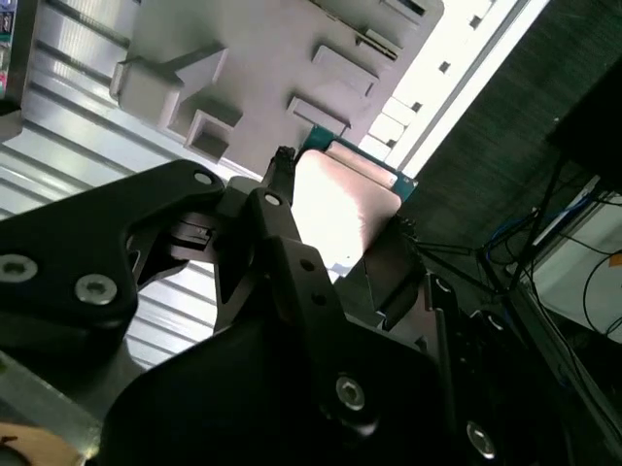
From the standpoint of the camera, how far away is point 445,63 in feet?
1.081

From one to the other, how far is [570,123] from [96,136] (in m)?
1.267

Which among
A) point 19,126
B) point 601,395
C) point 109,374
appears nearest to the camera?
point 109,374

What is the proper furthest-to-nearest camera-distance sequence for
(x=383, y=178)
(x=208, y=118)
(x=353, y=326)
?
(x=208, y=118), (x=383, y=178), (x=353, y=326)

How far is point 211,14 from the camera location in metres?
0.312

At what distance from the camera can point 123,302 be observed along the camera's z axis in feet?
0.209

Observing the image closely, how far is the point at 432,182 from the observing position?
50.34 inches

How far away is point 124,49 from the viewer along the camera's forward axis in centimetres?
33.4

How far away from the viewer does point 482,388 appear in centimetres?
7.8

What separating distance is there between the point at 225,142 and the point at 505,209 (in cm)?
120.9

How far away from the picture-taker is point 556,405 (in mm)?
86

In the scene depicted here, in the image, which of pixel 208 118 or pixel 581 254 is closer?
pixel 208 118

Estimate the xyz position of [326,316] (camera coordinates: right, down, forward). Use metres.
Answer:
(0.003, 0.017, 0.075)

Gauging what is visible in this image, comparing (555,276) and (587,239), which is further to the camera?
(555,276)

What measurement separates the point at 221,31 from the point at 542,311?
3.520ft

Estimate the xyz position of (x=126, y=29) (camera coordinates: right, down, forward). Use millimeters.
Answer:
(-156, -173, 327)

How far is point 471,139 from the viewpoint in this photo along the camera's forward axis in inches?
47.17

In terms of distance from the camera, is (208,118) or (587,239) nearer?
(208,118)

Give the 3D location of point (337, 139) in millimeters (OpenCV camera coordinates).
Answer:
(10, -32, 136)

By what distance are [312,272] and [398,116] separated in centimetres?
30.5

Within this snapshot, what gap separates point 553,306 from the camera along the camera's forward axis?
4.436 ft

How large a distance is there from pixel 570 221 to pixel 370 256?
1.281 metres

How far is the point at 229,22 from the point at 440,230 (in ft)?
3.908
